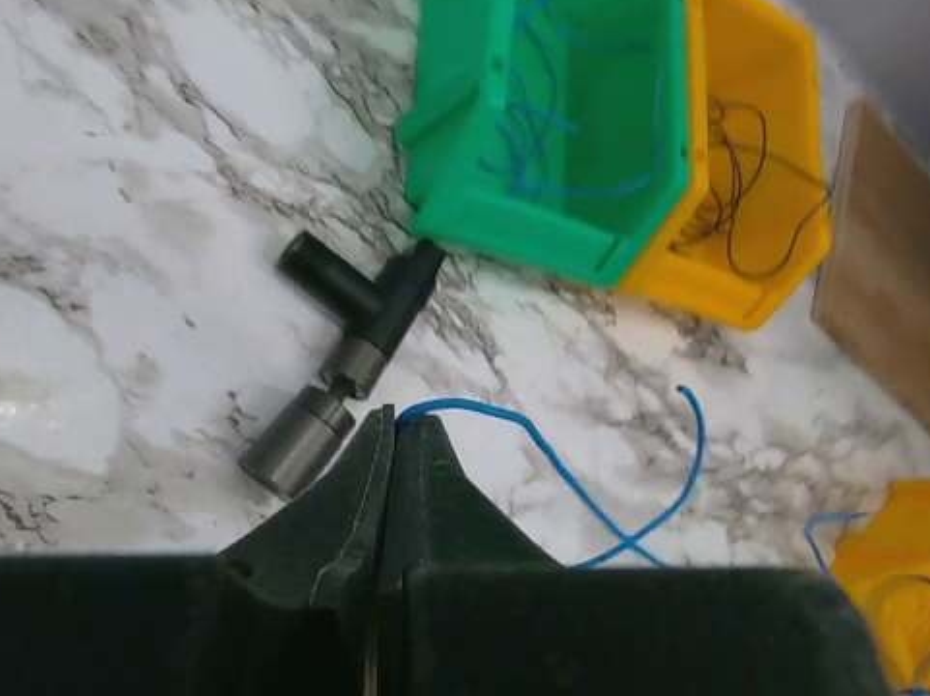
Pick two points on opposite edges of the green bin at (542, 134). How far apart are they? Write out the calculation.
Actual span ≈ 13.1 cm
Edges: (416, 74), (685, 74)
Span in the image = 685 − 416 = 269 px
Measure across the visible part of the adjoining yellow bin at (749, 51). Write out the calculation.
Actual span ≈ 18.1 cm
Edges: (714, 318), (775, 9)
Span in the image = √((775 − 714)² + (318 − 9)²) = 315 px
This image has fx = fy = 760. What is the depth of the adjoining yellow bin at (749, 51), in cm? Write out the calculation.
Depth = focal length × actual span ÷ span in the image = 760 × 18.1 ÷ 315 = 43.7 cm
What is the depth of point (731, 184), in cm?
46.9
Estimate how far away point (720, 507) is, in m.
0.45
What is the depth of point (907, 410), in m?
0.59
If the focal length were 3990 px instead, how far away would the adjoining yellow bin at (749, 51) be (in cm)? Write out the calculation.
Depth = focal length × actual span ÷ span in the image = 3990 × 18.1 ÷ 315 = 229.3 cm
